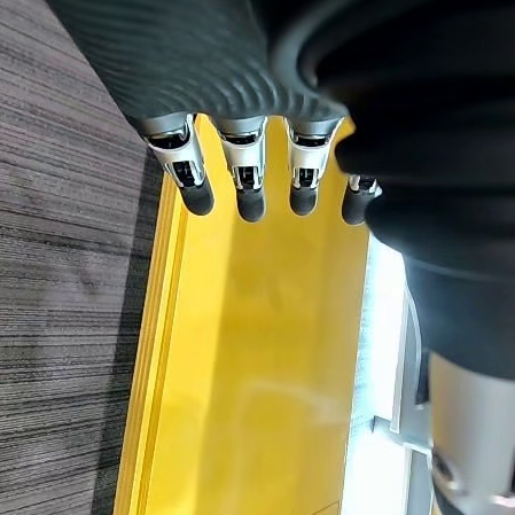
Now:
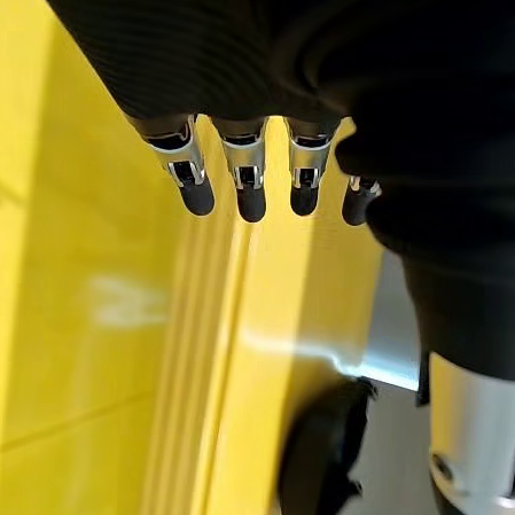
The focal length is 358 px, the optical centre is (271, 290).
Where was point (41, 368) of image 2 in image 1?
[221, 496]
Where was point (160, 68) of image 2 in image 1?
on the gripper
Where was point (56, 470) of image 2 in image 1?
out of view
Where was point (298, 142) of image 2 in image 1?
on the gripper
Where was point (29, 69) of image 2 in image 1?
[220, 225]
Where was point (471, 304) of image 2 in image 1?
on the gripper
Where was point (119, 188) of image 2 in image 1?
[284, 308]
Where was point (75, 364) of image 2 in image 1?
[247, 489]
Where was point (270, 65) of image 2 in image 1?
on the gripper
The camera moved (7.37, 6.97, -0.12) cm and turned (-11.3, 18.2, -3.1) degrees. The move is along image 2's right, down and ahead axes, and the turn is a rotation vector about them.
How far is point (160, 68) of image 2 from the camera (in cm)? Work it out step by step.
In image 1: it moves with the camera, so can't triangulate
Depth ~ 7.8 cm
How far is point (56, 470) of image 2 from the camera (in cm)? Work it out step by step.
In image 1: out of view, so can't triangulate
Depth ~ 55.3 cm
